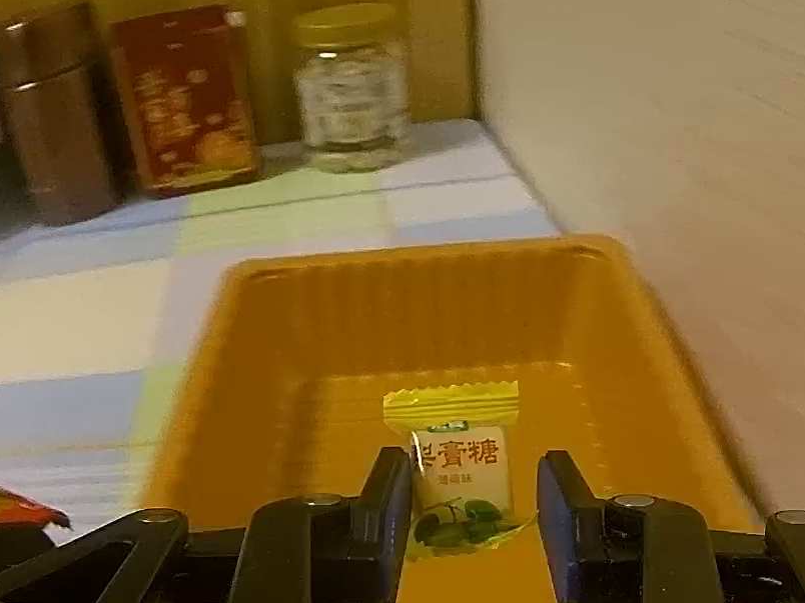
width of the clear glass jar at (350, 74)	10 cm
